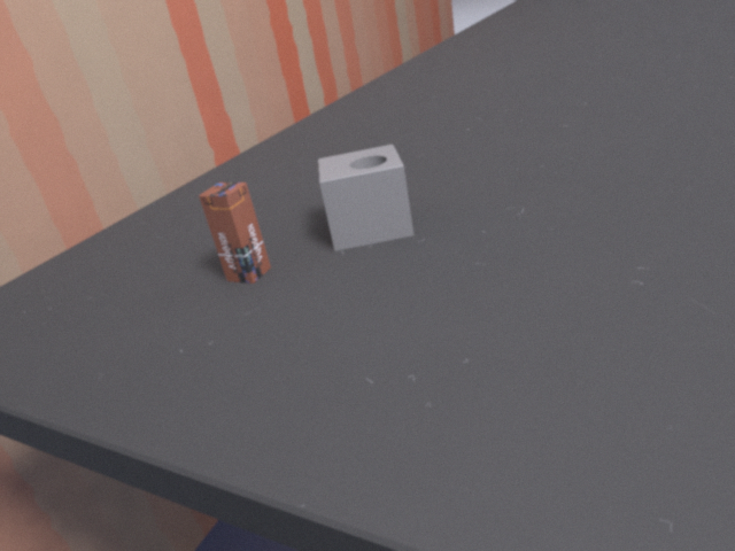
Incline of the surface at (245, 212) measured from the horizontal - 90 deg
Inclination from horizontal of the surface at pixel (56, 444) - 90 deg
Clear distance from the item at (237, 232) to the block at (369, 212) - 0.05 m
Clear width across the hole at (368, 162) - 0.03 m
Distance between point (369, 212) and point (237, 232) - 0.10 m
